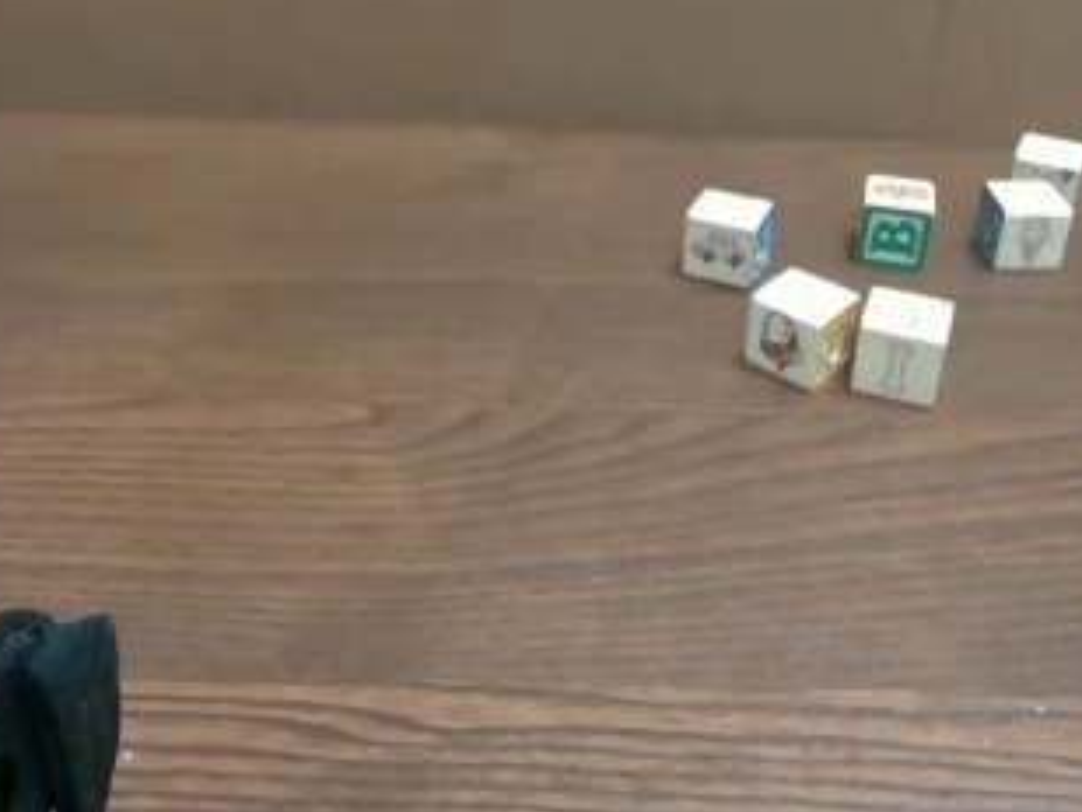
To get the wooden cube at (803, 320) out of the picture by the longest sideways route, do I slide it left or right?
left
Should someone behind the camera, looking the same way, grab the wooden cube at (803, 320) with their right or left hand if they want to reach across their body?
left
With x increasing rightward, is the step dx from the image centre to the pale cube at (905, 320) positive?
yes
Which half of a non-mirrored copy of this photo contains the pale cube at (905, 320), left or right?
right
